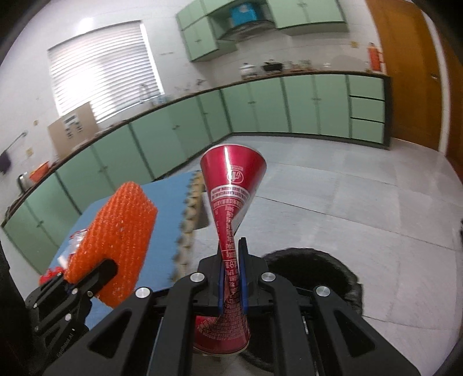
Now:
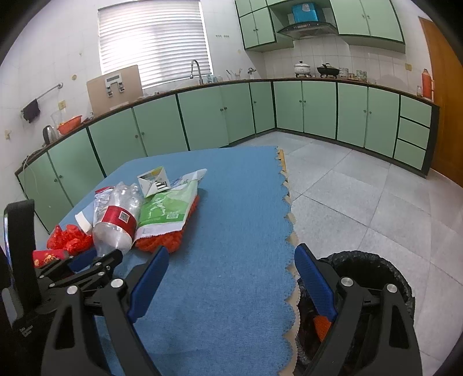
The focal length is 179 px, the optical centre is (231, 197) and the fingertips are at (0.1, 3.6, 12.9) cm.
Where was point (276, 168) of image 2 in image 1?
[184, 197]
